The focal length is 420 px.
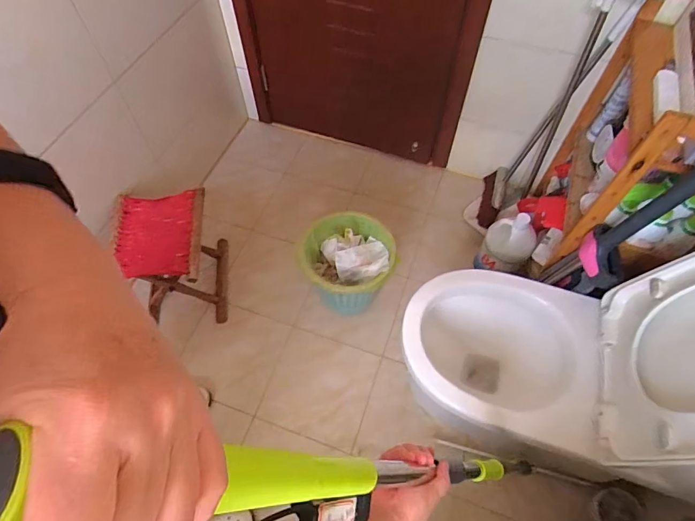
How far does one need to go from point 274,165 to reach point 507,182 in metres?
0.925

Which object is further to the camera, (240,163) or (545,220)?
(240,163)

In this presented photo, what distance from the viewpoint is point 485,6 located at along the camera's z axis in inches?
51.20

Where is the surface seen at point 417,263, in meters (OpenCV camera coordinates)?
(0.252, 0.012, 1.504)

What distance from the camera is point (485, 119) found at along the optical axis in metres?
1.533

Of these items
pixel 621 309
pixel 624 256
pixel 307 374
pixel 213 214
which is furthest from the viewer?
pixel 213 214

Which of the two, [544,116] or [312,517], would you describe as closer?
[312,517]

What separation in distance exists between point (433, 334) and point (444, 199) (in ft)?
2.410

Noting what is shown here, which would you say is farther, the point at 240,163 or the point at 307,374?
the point at 240,163

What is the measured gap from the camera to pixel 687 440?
649 mm

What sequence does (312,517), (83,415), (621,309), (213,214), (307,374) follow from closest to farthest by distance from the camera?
1. (83,415)
2. (312,517)
3. (621,309)
4. (307,374)
5. (213,214)

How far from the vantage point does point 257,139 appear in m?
1.797

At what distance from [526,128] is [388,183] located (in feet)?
1.761

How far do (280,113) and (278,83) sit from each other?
13.8 cm

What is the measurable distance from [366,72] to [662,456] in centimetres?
143.9

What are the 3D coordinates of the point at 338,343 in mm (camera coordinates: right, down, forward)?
(-29, 269, 1359)

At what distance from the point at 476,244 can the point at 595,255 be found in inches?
22.41

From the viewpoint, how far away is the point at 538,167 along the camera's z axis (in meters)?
1.521

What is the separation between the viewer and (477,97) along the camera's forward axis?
1502 millimetres

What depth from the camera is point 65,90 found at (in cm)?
104.5

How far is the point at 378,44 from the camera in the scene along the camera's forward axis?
1.479 metres

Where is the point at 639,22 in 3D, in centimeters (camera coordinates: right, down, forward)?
(73.4, -60.1, 105.9)

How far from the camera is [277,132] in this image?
1.825 meters
